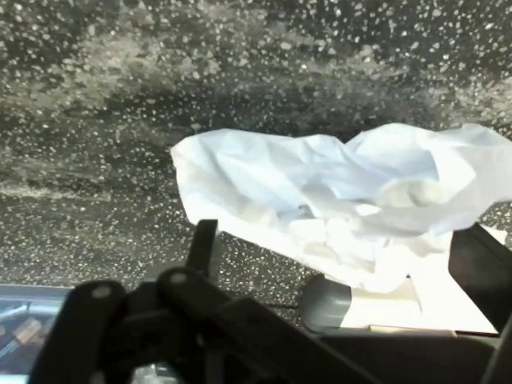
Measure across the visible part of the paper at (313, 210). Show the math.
Real size ≈ 12.0 cm
Edge pixels: (187, 215), (492, 204)
Apparent size = √((492 - 187)² + (215 - 204)²) = 305 px
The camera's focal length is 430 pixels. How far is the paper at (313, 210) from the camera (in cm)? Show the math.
Distance = focal length × real size / apparent size = 430 × 12.0 / 305 = 16.9 cm
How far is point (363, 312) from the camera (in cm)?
27.9
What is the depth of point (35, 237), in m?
0.26
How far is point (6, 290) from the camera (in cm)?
30.2
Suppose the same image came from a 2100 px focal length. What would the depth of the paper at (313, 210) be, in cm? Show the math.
Distance = focal length × real size / apparent size = 2100 × 12.0 / 305 = 82.6 cm
